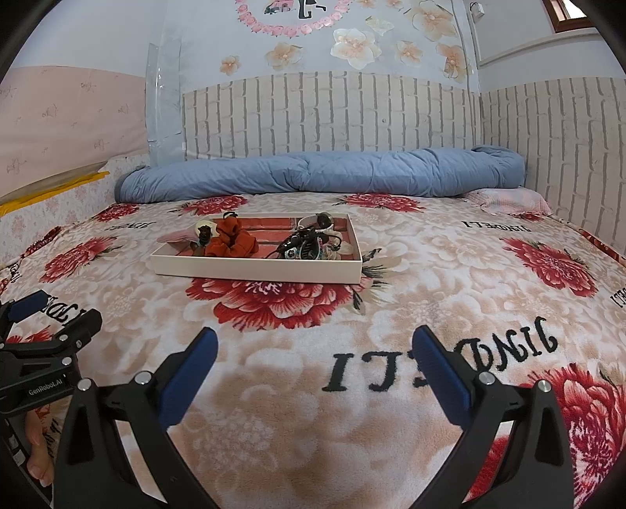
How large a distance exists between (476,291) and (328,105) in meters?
1.207

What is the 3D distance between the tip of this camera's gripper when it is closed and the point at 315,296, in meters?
0.174

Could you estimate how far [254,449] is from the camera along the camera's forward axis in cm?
11.9

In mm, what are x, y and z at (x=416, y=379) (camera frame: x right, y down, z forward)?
(87, 104, 172)

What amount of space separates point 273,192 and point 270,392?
2.722 ft

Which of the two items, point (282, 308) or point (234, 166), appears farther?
point (234, 166)

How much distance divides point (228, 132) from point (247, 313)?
1.274 metres

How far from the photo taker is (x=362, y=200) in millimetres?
769

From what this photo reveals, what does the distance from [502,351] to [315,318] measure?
212 millimetres

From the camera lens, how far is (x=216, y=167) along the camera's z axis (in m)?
0.913

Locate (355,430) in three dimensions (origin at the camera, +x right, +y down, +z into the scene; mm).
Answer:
(29, 121, 134)

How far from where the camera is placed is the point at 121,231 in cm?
55.7

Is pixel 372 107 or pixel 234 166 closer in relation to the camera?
pixel 234 166

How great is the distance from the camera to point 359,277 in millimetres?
316

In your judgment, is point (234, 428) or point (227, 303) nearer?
point (234, 428)

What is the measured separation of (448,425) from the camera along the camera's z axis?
12.3 cm

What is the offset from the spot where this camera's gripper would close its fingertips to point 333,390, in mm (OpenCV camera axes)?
(15, 70, 41)

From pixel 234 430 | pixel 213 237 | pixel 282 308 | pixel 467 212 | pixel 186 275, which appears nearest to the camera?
pixel 234 430

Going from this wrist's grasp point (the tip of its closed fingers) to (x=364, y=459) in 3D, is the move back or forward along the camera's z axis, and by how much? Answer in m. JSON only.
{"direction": "back", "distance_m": 0.018}

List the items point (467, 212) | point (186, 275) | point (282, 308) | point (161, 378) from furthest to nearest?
point (467, 212)
point (186, 275)
point (282, 308)
point (161, 378)

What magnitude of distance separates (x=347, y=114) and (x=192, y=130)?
0.912 m

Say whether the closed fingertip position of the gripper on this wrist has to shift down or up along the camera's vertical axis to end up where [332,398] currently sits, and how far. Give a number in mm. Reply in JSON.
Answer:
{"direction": "down", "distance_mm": 72}

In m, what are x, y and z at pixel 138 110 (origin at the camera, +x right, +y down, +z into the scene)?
(-1.042, -0.871, 0.942)

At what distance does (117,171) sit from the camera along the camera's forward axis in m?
0.900

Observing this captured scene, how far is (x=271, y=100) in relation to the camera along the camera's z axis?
3.632ft

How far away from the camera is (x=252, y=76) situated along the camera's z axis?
1.041 m

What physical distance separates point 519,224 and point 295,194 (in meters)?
0.810
